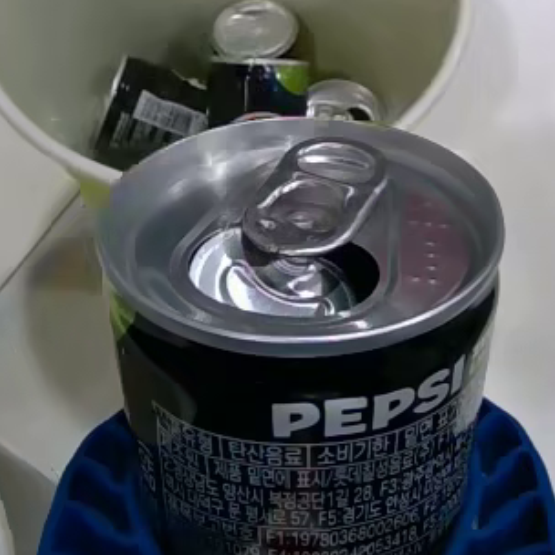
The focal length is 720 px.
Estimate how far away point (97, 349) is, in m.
0.446
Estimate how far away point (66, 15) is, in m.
0.366
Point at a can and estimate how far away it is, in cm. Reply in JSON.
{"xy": [230, 92], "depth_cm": 36.5}
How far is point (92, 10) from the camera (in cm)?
38.1
